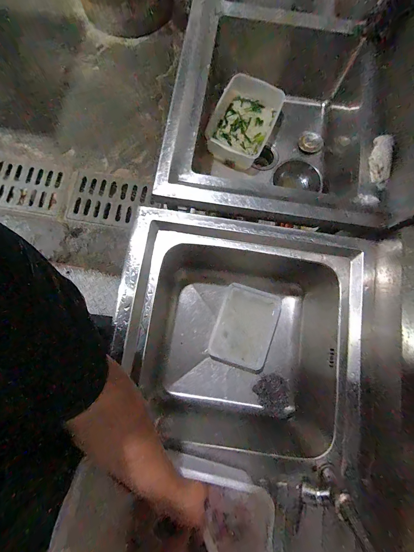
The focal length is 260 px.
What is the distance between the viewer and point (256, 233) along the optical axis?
0.626 meters

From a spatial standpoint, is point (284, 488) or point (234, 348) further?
point (234, 348)

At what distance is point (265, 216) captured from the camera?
0.598 m

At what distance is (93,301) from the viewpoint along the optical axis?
22.43 inches

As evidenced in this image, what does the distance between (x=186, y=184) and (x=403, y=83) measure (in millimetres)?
721

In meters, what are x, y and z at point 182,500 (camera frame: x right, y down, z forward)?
(-0.045, 0.418, 0.478)

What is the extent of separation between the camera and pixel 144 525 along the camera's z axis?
456 millimetres

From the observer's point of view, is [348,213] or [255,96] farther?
[255,96]

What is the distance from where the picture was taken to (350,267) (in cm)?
63.0

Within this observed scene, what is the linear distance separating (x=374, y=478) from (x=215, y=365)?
455 millimetres

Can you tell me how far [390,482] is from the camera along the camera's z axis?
469mm

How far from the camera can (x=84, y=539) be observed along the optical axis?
449 millimetres

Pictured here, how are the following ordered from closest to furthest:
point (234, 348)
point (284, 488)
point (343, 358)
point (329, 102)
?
point (284, 488), point (343, 358), point (234, 348), point (329, 102)

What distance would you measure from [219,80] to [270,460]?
1083 mm

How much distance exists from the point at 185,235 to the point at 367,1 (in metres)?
0.757

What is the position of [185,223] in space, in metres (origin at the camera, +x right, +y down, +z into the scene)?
(-0.052, -0.128, 0.625)

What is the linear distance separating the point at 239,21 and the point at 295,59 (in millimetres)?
200

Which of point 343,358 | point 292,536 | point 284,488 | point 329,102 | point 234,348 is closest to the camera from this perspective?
point 292,536

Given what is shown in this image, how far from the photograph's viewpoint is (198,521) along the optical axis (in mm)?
440

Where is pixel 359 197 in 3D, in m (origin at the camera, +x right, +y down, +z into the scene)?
(0.373, -0.192, 0.629)

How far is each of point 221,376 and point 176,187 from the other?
0.576 meters

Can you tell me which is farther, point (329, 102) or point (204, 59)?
point (329, 102)

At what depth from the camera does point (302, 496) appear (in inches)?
19.70
